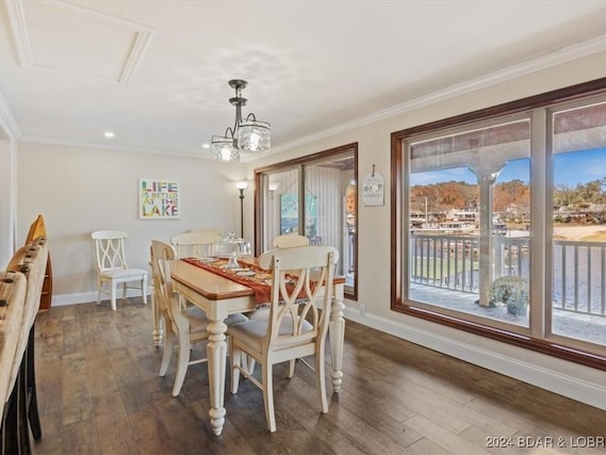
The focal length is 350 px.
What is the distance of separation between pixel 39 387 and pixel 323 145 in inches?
146

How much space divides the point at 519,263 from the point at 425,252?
908mm

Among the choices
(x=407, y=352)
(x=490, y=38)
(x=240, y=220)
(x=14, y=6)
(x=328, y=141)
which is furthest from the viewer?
(x=240, y=220)

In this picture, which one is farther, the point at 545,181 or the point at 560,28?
the point at 545,181

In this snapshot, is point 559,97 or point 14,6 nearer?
point 14,6

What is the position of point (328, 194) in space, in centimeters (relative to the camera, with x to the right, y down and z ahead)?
(34, -45, 473)

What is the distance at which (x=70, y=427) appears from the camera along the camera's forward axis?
2006mm

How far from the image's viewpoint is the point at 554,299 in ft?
8.53

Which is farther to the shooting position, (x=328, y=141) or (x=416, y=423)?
(x=328, y=141)

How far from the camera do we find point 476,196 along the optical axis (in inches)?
123

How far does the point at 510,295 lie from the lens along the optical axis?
2.90 m

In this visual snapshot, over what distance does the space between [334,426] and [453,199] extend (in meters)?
2.28

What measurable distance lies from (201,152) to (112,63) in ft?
10.6

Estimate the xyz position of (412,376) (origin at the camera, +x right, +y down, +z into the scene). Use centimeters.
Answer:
(83, 113, 266)

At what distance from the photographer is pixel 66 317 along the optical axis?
4.16 m

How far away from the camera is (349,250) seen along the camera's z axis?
4492 mm

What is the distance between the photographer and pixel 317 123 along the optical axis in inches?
161

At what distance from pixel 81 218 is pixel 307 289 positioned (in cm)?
423

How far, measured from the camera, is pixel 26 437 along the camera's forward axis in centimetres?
156

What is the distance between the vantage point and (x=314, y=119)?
3.96 m

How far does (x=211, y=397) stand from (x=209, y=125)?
10.1 ft

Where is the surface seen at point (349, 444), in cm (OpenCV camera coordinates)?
(25, 116, 186)

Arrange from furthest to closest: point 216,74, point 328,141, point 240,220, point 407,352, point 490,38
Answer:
1. point 240,220
2. point 328,141
3. point 407,352
4. point 216,74
5. point 490,38
